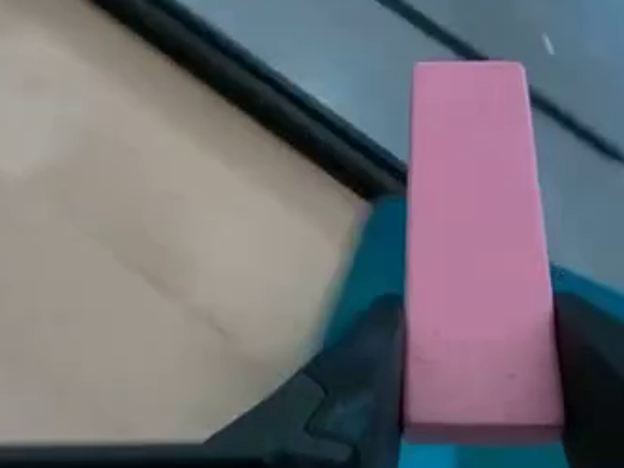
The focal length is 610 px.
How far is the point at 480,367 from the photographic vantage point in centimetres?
9.1

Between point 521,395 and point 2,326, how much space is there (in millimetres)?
218

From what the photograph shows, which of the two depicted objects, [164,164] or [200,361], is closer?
[200,361]

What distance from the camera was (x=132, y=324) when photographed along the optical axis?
26.1cm

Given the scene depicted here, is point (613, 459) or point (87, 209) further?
point (87, 209)

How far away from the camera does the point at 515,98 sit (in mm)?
120

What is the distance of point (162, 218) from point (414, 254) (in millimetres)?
203

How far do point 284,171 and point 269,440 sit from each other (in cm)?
26.1

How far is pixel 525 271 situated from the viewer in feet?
0.323

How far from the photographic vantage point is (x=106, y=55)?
329mm

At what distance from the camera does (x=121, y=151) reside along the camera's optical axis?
30.2 cm

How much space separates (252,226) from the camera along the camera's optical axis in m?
0.297

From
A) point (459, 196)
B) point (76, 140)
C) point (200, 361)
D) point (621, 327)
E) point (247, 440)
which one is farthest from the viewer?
point (76, 140)

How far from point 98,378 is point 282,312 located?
0.250ft

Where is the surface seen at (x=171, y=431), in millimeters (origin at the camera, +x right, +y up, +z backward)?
(-52, -75, -243)

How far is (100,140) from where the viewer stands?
0.302 m

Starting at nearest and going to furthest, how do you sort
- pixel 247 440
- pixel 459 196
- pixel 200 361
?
pixel 247 440 → pixel 459 196 → pixel 200 361

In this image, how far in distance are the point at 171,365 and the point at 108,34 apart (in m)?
0.181

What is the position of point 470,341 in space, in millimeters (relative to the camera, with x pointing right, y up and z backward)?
(25, -17, -93)

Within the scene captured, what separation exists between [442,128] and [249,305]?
17.5 cm

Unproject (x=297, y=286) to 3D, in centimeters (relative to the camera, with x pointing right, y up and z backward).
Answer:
(-0.5, -2.4, -28.6)

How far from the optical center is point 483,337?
3.67 inches

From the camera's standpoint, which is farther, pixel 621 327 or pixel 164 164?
pixel 164 164
